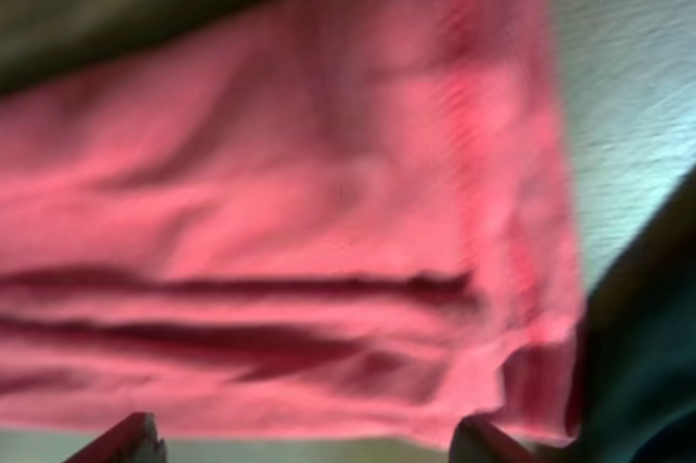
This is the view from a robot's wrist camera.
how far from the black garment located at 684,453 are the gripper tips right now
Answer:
0.135 meters.
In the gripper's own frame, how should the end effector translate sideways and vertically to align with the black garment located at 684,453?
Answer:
Right 0.118 meters / down 0.048 meters.
